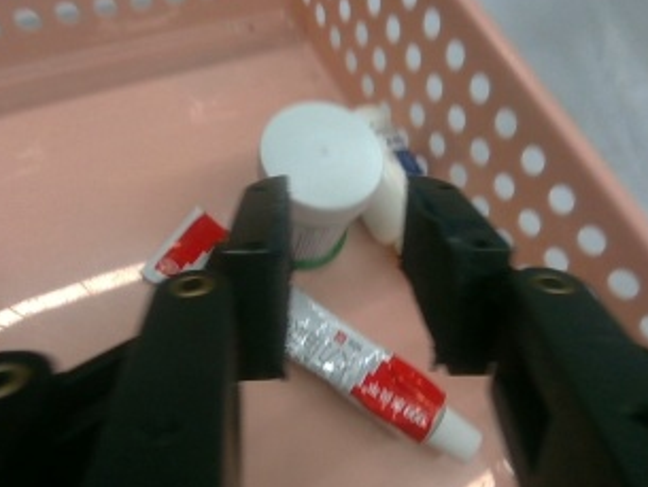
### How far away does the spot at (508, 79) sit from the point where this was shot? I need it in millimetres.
approx. 142mm

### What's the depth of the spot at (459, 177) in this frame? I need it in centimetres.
approx. 17.5cm

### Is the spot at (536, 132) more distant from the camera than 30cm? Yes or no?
no

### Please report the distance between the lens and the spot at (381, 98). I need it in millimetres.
approx. 200mm

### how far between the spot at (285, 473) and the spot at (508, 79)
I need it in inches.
approx. 5.8in

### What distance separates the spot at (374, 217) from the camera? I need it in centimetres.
approx. 18.3cm

